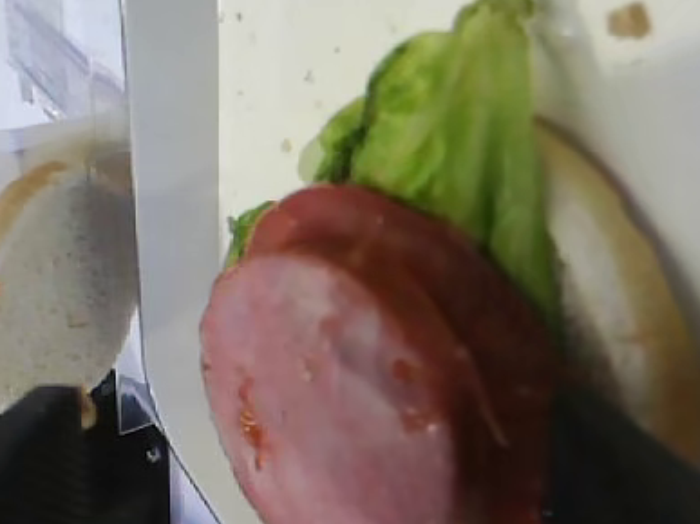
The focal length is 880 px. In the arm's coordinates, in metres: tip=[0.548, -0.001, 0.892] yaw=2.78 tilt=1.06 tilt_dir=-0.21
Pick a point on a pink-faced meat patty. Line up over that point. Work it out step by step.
Pink-faced meat patty: at (339, 438)
Where the gripper would land: (406, 418)
Gap right in the image ≈ -0.012 m
Gap up in the image ≈ -0.012 m
Image right, in the arm's axes = (cos(yaw), sin(yaw)) = (cos(2.78), sin(2.78)) = (-0.935, 0.354)
Image up, in the arm's axes = (-sin(yaw), cos(yaw)) = (-0.354, -0.935)
Move = gap right × image right + gap up × image up = -0.012 × (-0.935, 0.354) + (-0.012) × (-0.354, -0.935) = (0.015, 0.007) m
Goal = tip + move = (0.548, -0.001) + (0.015, 0.007) = (0.563, 0.006) m
Length of the move = √(0.015² + 0.007²) = 0.017 m
Already lined up (within 0.02 m)? 0.017 < 0.02, so yes
